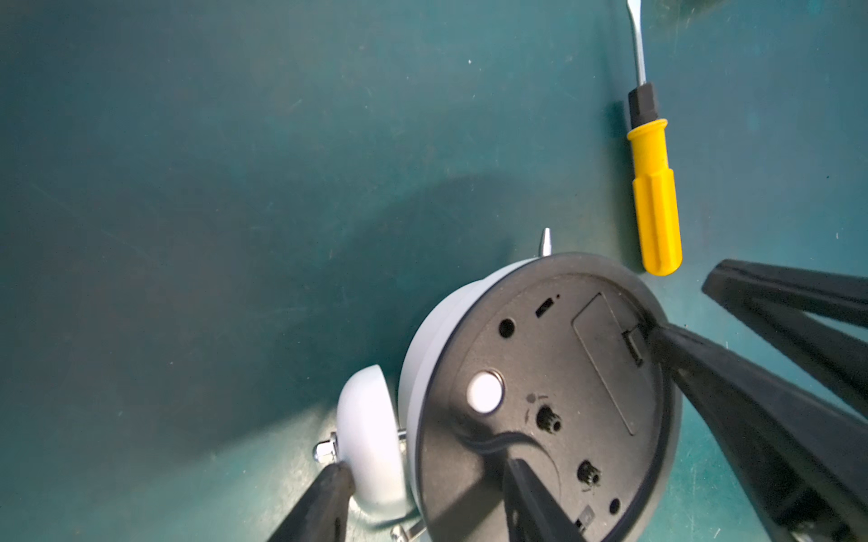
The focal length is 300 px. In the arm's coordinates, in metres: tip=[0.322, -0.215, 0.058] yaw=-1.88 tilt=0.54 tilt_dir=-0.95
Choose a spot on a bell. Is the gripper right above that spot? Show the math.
Bell: at (367, 436)
Going straight down, the gripper lands at: (429, 462)
Gap right in the image ~ -0.018 m
Gap up in the image ~ 0.008 m
Image right, in the arm's axes = (cos(yaw), sin(yaw)) = (cos(-1.88), sin(-1.88)) = (-0.304, -0.953)
Image up, in the arm's axes = (-sin(yaw), cos(yaw)) = (0.953, -0.304)
Move = gap right * image right + gap up * image up = -0.018 * (-0.304, -0.953) + 0.008 * (0.953, -0.304) = (0.013, 0.015) m
Goal = tip + move = (0.322, -0.215) + (0.013, 0.015) = (0.335, -0.200) m
Length of the move = sqrt(0.013**2 + 0.015**2) = 0.01985 m
Lined up (within 0.02 m)? 0.01985 < 0.02, so yes
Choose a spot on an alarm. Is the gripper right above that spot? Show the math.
Alarm: at (541, 398)
Going straight down, the gripper lands at: (429, 462)
Gap right in the image ~ 0.041 m
Gap up in the image ~ 0.014 m
Image right, in the arm's axes = (cos(yaw), sin(yaw)) = (cos(-1.88), sin(-1.88)) = (-0.304, -0.953)
Image up, in the arm's axes = (-sin(yaw), cos(yaw)) = (0.953, -0.304)
Move = gap right * image right + gap up * image up = 0.041 * (-0.304, -0.953) + 0.014 * (0.953, -0.304) = (0.001, -0.043) m
Goal = tip + move = (0.322, -0.215) + (0.001, -0.043) = (0.323, -0.258) m
Length of the move = sqrt(0.001**2 + (-0.043)**2) = 0.043 m
Lined up (within 0.02 m)? 0.043 >= 0.02, so no
